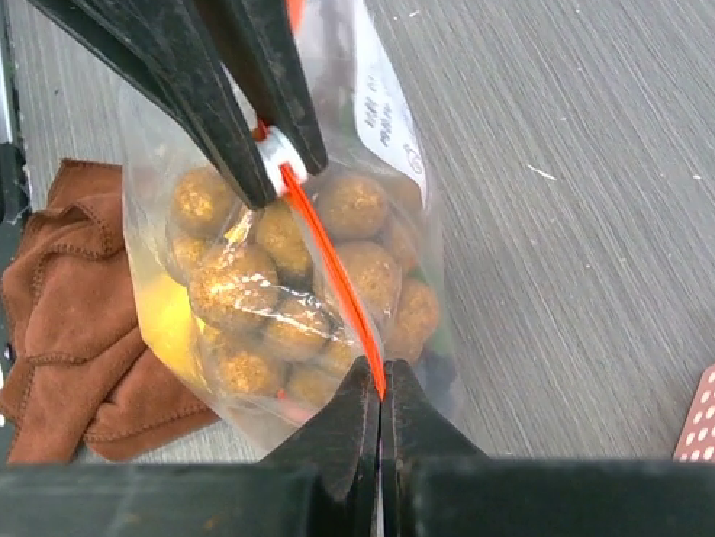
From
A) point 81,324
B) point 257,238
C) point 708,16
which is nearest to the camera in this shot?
point 257,238

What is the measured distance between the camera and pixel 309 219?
0.457 feet

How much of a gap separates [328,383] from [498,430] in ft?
0.714

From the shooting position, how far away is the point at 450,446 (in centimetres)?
8.5

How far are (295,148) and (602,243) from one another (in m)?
0.333

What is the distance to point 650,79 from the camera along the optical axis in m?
0.471

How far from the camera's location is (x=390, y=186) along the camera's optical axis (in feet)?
0.648

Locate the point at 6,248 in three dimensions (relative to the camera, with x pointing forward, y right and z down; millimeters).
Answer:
(418, -249, -13)

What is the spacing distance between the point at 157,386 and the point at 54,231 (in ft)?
0.433

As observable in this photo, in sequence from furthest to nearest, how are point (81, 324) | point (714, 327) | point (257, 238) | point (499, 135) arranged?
point (499, 135) > point (714, 327) > point (81, 324) > point (257, 238)

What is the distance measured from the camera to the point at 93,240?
0.358 metres

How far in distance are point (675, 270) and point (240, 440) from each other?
32.5cm

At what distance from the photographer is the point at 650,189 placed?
0.427m

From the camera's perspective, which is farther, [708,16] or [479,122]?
[708,16]

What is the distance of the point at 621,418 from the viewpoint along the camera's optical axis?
35.7 cm

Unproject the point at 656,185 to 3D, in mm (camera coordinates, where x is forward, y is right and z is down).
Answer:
(429, 230, -64)

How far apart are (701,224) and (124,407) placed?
41.9cm

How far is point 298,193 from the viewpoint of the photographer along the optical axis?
140mm

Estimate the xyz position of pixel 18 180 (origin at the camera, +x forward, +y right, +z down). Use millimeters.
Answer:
(443, -254, -65)

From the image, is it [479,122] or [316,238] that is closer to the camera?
[316,238]

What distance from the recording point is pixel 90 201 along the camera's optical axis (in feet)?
1.184

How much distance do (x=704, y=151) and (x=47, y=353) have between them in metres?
0.491

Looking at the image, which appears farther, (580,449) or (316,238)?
(580,449)
